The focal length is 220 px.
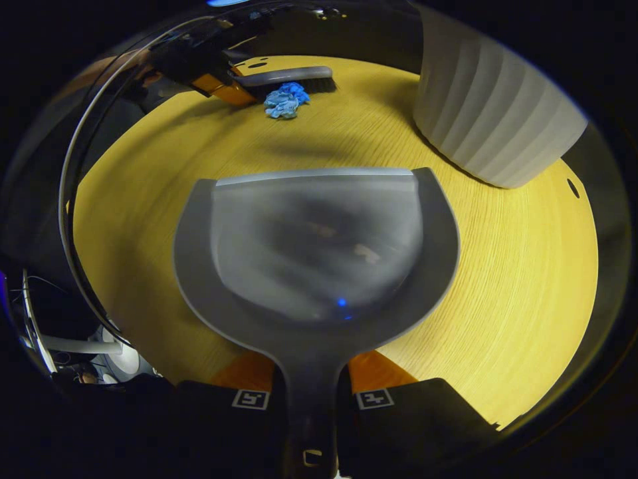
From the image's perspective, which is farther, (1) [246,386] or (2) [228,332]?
(2) [228,332]

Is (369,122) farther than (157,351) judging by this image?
Yes

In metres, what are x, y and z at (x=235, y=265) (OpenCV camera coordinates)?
(-0.065, 0.023, 0.156)

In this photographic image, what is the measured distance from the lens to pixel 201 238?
155 mm

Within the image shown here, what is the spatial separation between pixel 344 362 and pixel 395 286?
0.240 ft

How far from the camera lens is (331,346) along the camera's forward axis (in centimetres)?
10.7

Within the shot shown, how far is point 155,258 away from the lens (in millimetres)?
169

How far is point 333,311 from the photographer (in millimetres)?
139

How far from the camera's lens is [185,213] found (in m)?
0.146

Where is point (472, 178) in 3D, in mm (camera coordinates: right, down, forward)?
(172, -78, 183)

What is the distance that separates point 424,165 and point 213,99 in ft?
1.303

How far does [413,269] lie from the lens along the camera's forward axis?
0.145 metres

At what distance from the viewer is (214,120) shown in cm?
25.2

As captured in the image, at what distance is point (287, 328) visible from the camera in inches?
5.09

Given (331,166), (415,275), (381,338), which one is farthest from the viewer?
(331,166)

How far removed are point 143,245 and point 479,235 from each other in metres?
0.345

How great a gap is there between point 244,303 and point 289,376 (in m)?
0.076
